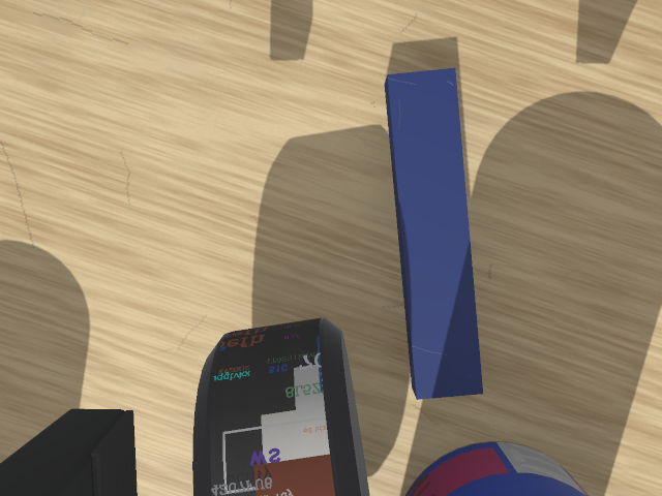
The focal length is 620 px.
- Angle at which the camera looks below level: 87°
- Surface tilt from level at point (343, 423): 55°
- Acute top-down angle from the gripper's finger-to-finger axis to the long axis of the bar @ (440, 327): 84°
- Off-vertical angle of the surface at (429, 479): 0°
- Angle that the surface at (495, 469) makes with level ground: 90°
